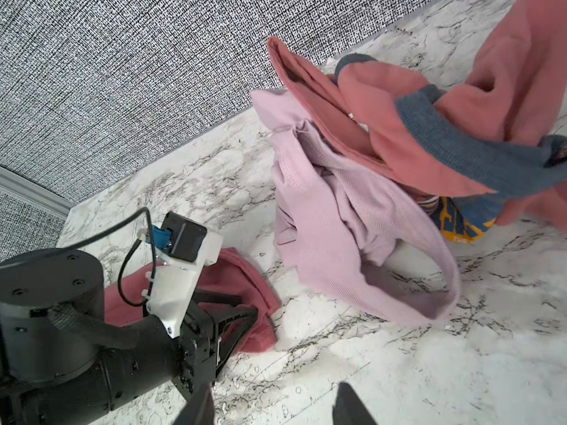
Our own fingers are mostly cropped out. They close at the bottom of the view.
how far in front of the tool tip is the cloth at (344, 212), along the approach
I need it in cm. 17.2 cm
How far to the left or right of where the gripper is pointing is the cloth at (344, 212), in cm? 6.2 cm to the right
